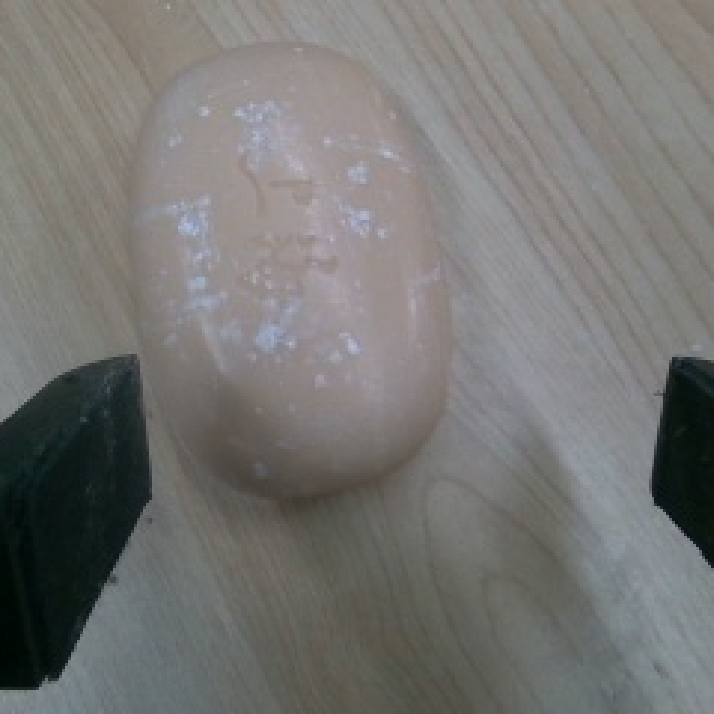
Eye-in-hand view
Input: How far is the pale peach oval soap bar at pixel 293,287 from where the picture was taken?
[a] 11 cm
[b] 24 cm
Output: [a]
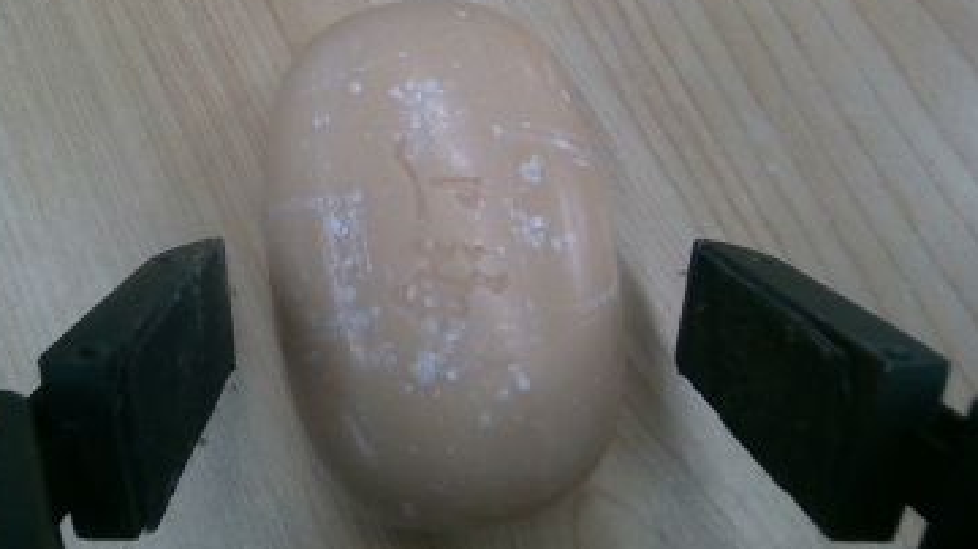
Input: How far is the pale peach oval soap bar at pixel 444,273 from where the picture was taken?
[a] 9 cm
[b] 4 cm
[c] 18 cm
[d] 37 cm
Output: [a]
